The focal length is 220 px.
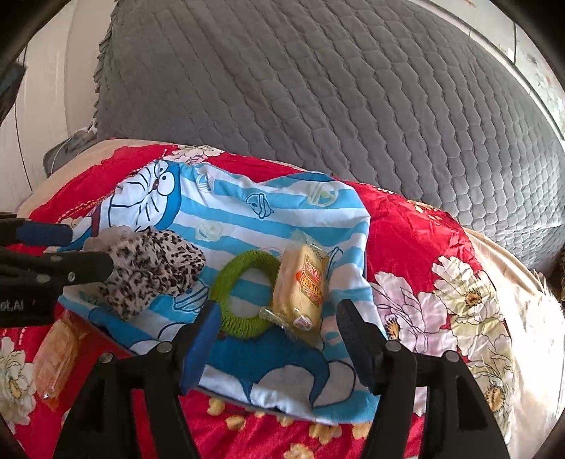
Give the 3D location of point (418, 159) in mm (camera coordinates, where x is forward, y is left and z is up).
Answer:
(393, -314, 199)

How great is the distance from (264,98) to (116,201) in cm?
36.2

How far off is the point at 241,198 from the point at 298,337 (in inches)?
6.90

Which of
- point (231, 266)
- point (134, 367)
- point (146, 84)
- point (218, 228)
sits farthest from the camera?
point (146, 84)

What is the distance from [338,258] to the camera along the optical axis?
0.208 m

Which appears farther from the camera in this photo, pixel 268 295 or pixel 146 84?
pixel 146 84

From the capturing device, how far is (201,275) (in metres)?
0.200

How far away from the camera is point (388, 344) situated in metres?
0.074

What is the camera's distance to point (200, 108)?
41.3cm

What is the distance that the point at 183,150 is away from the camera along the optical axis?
1.227ft

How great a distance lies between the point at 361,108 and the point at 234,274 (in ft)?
1.364

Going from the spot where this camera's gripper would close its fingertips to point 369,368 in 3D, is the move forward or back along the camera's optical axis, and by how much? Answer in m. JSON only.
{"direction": "back", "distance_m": 0.061}

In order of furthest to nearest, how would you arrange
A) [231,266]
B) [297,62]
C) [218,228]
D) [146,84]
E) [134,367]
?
[146,84]
[297,62]
[218,228]
[231,266]
[134,367]

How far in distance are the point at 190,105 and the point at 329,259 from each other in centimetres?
48.6

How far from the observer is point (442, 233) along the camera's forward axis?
29.0cm

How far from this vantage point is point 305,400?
0.107 metres

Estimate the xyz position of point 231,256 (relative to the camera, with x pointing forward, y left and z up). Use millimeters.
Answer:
(221, 51, -10)

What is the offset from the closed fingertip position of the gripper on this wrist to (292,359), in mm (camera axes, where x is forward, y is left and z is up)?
(23, -8, -51)

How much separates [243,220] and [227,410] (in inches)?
8.30

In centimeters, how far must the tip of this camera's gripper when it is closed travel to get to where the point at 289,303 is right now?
2.3

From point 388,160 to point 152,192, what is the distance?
1.512 feet

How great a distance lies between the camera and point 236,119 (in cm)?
42.4

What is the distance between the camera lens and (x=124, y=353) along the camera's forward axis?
10.9 centimetres

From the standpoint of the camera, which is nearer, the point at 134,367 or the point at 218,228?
the point at 134,367

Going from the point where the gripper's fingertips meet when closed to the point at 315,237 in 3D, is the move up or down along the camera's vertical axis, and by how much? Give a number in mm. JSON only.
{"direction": "up", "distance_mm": 47}

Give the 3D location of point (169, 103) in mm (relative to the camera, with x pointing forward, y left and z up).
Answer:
(408, 283, 365)
